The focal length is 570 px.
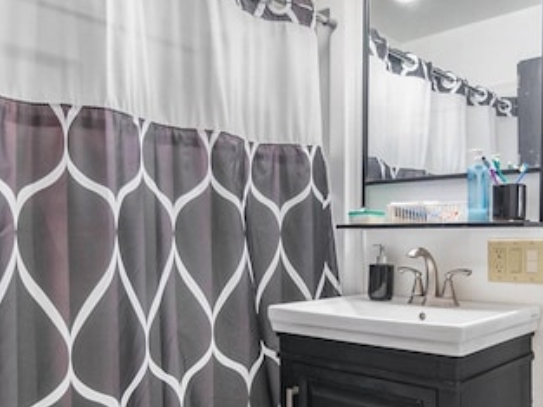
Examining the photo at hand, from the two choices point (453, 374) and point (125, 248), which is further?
point (125, 248)

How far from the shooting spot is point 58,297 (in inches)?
52.3

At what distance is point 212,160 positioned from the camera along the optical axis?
1679 mm

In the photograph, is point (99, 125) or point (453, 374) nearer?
point (453, 374)

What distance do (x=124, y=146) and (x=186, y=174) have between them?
0.20 meters

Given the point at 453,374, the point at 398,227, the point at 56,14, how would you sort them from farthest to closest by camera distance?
the point at 398,227 → the point at 56,14 → the point at 453,374

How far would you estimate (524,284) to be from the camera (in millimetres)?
1506

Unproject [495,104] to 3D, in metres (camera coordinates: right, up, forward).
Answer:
(0.67, 0.29, 1.65)

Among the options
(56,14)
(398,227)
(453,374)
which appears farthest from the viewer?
(398,227)

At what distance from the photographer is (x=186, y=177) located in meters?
1.61

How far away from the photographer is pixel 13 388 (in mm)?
1230

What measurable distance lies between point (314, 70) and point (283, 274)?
0.71 m

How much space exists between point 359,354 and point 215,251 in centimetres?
54

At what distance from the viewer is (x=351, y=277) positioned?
6.42ft

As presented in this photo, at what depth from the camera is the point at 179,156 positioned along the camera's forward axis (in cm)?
161

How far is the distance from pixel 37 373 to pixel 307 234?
91cm

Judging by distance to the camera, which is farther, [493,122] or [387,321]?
[493,122]

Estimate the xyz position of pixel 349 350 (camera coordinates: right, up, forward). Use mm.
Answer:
(198, -372, 1386)

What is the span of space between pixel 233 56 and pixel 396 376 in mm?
1047

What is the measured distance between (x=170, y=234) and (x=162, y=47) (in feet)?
1.66

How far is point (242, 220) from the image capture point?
67.4 inches

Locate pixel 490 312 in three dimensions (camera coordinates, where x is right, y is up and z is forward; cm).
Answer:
(57, -28, 141)

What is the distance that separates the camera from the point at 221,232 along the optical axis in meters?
1.69
